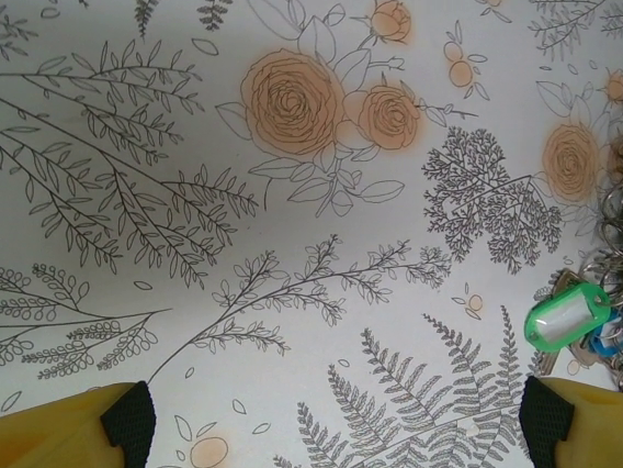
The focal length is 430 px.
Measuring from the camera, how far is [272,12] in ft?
0.522

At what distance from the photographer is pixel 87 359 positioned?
0.449 ft

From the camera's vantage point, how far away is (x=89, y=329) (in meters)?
0.137

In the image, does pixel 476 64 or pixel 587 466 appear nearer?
pixel 587 466

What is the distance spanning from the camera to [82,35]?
0.453 ft

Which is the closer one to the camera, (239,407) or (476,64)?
(239,407)

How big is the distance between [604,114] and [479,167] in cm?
9.1

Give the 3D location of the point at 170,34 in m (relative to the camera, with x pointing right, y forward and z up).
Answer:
(-0.047, 0.147, 0.067)

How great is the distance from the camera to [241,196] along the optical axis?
0.506 ft

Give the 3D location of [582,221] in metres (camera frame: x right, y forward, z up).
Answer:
(0.140, 0.213, 0.006)

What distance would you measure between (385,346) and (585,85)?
17.0 cm

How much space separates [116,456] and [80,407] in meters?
0.012

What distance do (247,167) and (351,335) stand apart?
76 mm

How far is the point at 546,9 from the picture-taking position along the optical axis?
8.10 inches

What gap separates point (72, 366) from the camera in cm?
13.6

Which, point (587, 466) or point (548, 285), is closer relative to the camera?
point (587, 466)

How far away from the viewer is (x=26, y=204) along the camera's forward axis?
13.2 centimetres
